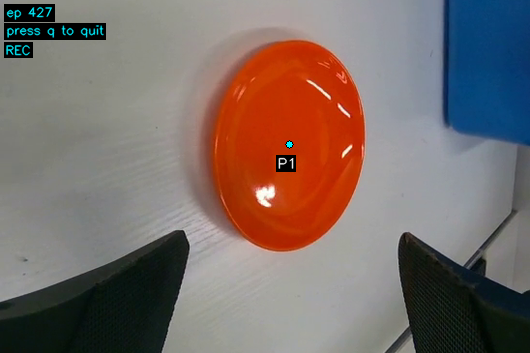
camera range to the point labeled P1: 279 mm
